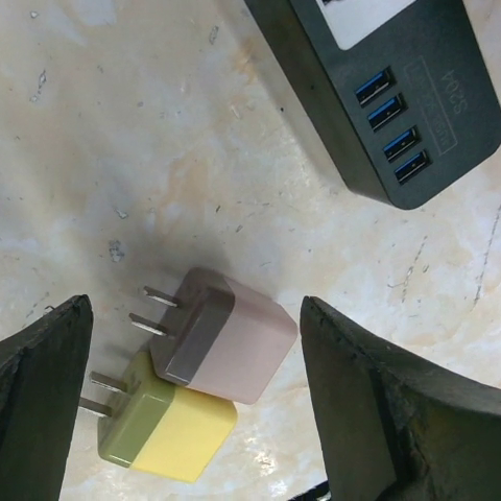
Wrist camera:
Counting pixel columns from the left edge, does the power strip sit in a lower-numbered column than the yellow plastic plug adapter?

no

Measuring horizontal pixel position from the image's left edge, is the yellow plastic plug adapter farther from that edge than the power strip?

no

